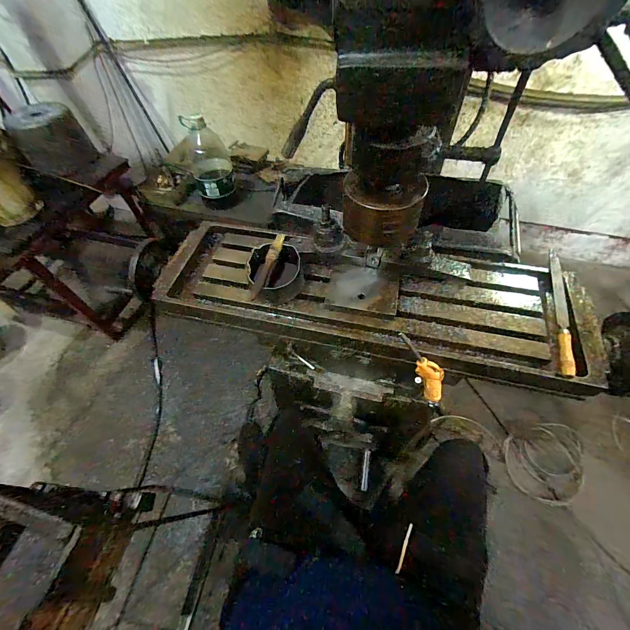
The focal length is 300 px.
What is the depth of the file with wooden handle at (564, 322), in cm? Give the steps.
Opposite edges: (552, 251), (568, 377)
True size across the line of sight ≈ 22.7 cm
Size in the image = √((568 − 552)² + (377 − 251)²) = 127 px
Depth = focal length × true size / size in the image = 300 × 22.7 / 127 = 53.6 cm
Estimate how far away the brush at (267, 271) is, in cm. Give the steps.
Opposite edges: (284, 234), (251, 299)
True size across the line of sight ≈ 13.8 cm
Size in the image = √((284 − 251)² + (299 − 234)²) = 73 px
Depth = focal length × true size / size in the image = 300 × 13.8 / 73 = 56.7 cm
